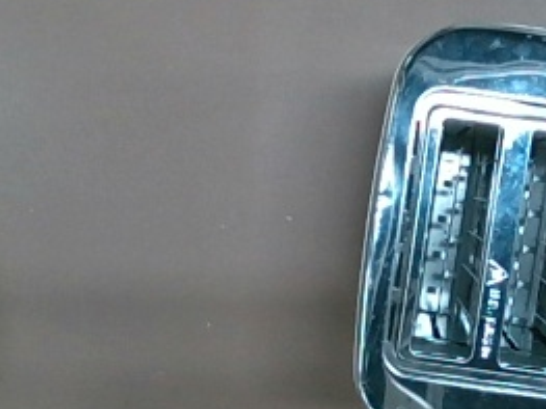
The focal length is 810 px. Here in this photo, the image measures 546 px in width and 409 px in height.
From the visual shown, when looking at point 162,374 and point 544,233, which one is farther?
point 162,374

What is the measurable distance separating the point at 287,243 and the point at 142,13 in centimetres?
21.6

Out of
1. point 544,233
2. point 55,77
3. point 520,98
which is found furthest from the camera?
point 55,77

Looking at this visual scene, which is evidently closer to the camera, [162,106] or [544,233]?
[544,233]

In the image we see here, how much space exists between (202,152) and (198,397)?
0.20 meters

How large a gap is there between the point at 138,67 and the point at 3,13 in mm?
117

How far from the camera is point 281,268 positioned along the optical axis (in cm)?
65.2

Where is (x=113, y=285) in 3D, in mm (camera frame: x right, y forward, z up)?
(-128, 675, -67)

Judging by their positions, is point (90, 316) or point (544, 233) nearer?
point (544, 233)

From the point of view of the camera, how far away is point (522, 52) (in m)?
0.44

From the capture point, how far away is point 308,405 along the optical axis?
2.137 feet

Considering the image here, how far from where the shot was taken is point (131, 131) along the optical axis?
669mm

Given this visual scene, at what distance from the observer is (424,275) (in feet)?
1.80

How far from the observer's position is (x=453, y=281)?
0.53 meters

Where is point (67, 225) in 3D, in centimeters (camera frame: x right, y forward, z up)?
(-16.4, 68.0, -1.8)

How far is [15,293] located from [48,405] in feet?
0.32

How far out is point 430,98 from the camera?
45.0cm

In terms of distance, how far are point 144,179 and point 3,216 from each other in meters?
0.12

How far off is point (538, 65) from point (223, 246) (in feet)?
1.02

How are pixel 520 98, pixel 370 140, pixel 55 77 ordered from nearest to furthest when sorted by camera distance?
pixel 520 98, pixel 370 140, pixel 55 77

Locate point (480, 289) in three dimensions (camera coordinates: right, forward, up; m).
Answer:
(0.120, 0.451, -0.049)

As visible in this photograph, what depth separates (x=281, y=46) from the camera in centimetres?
64.7

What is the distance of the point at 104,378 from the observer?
67.9cm
